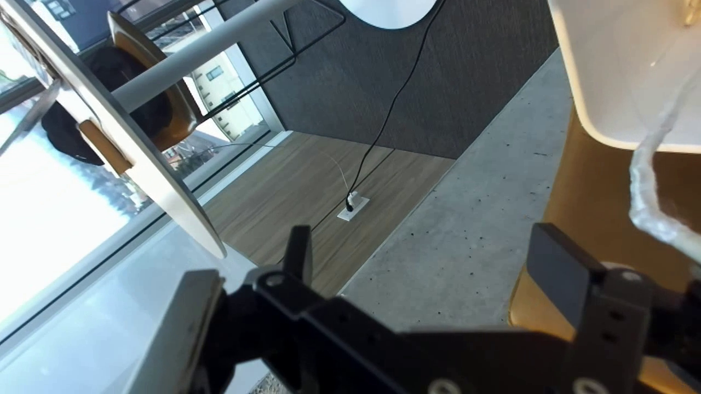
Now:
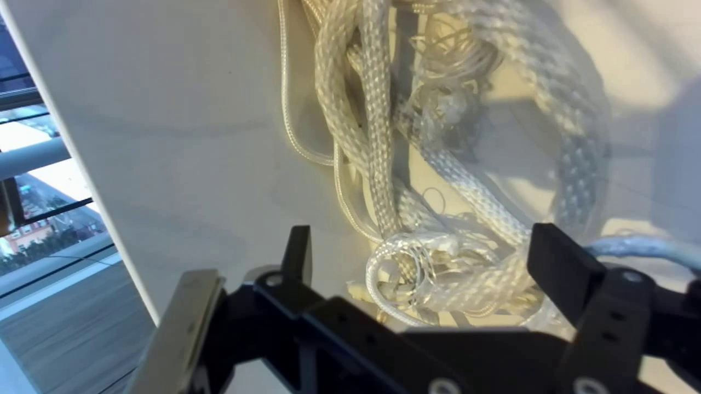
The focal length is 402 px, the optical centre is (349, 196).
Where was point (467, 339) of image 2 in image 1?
on the gripper
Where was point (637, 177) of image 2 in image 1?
out of view
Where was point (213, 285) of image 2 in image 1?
on the gripper
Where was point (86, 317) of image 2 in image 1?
[258, 201]
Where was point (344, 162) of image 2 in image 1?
out of view
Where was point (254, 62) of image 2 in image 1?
out of view
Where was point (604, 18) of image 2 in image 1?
out of view
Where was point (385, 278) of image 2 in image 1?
out of view
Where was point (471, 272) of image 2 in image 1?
out of view
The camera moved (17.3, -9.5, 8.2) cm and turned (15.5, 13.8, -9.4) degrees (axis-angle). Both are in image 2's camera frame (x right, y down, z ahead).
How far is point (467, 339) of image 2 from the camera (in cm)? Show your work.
Match in image 1: it moves with the camera, so can't triangulate
Estimated depth ≈ 9.3 cm
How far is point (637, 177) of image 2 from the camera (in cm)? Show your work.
Match in image 1: out of view, so can't triangulate
Estimated depth ≈ 17.3 cm
